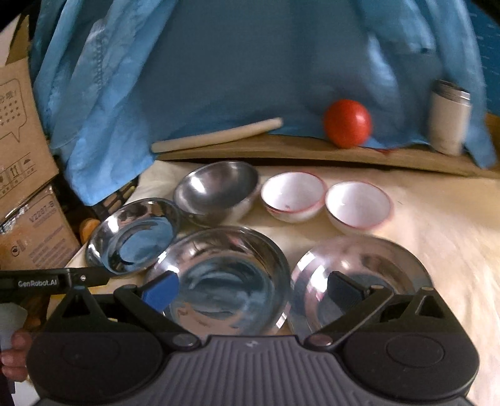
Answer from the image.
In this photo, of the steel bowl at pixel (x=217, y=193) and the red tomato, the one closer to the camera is the red tomato.
